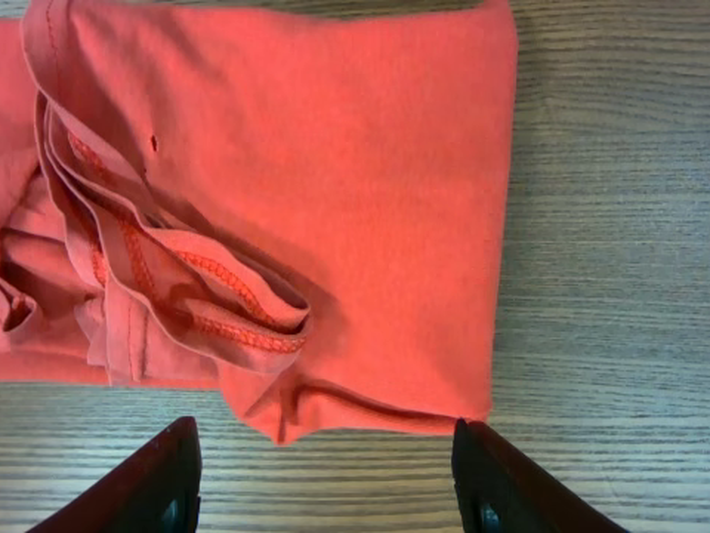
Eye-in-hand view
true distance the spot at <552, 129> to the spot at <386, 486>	16.8cm
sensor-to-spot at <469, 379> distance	17.8cm
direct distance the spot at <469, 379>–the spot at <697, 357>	10.2cm
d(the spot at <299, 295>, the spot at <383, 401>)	5.3cm
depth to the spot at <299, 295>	16.6cm
